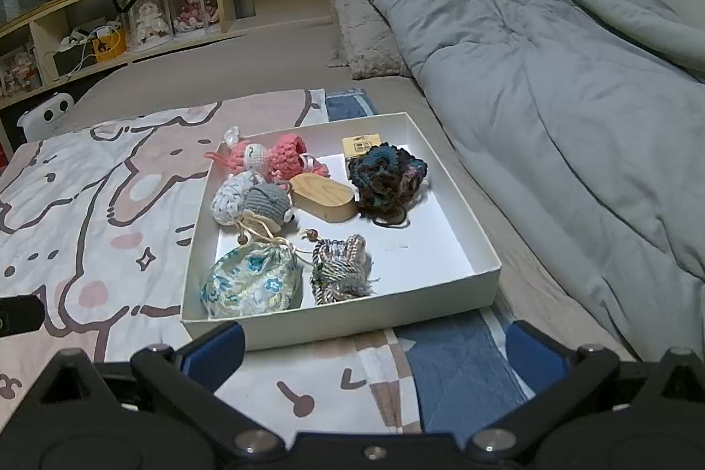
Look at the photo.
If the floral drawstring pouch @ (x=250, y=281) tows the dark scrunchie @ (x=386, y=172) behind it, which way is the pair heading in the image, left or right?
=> left
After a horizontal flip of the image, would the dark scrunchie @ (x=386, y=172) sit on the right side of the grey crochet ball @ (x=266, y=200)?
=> no
